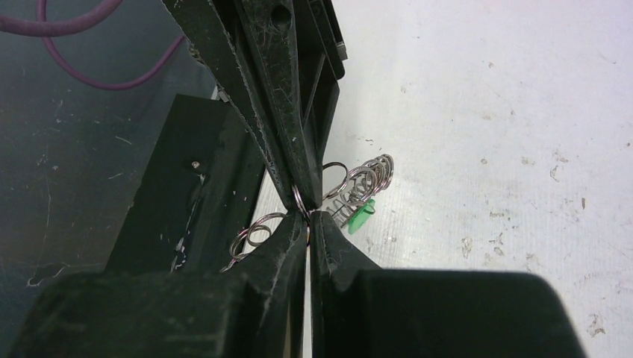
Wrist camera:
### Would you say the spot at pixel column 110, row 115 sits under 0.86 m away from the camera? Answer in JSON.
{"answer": true}

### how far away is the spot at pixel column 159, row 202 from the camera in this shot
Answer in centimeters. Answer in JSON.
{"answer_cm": 35.8}

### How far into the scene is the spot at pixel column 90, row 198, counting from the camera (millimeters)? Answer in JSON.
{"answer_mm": 363}

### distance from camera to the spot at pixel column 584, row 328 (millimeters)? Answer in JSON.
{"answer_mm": 304}

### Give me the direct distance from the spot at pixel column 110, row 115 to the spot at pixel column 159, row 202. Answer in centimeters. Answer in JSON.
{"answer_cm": 14.1}

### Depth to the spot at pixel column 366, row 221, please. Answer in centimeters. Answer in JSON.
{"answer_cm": 34.7}

